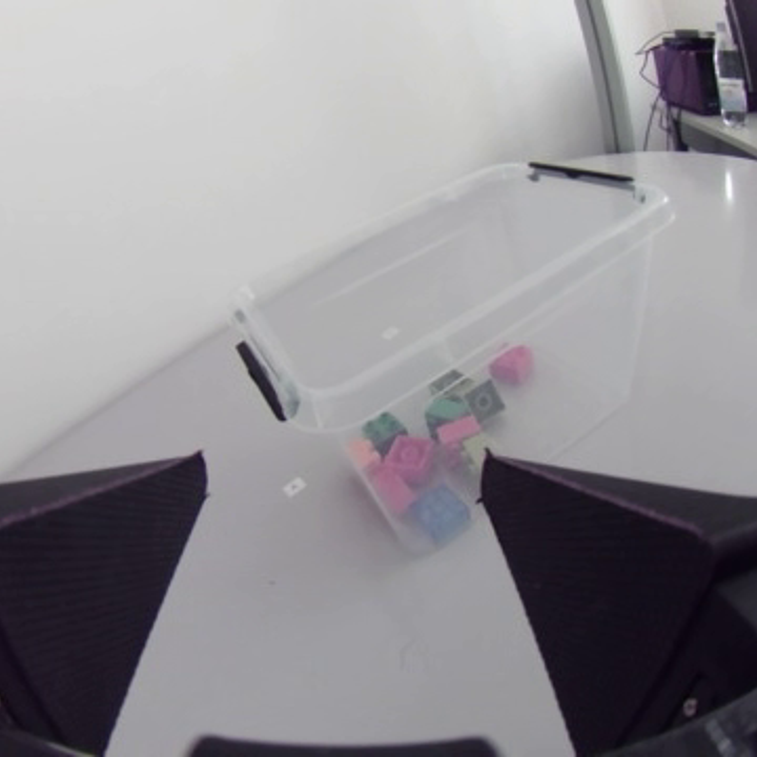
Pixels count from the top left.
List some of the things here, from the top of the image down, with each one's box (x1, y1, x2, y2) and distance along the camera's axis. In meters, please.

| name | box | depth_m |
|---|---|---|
| clear plastic storage box | [233, 164, 671, 551] | 0.215 |
| pink toy block | [490, 345, 534, 385] | 0.283 |
| green toy block | [429, 370, 473, 395] | 0.235 |
| green toy block | [463, 381, 505, 423] | 0.270 |
| green toy block | [425, 395, 471, 435] | 0.253 |
| green toy block | [362, 412, 408, 456] | 0.240 |
| pink toy block | [437, 416, 482, 446] | 0.265 |
| pink toy block | [385, 435, 435, 486] | 0.258 |
| pink toy block | [347, 437, 381, 471] | 0.239 |
| pink toy block | [370, 467, 416, 515] | 0.262 |
| blue toy block | [410, 484, 471, 547] | 0.300 |

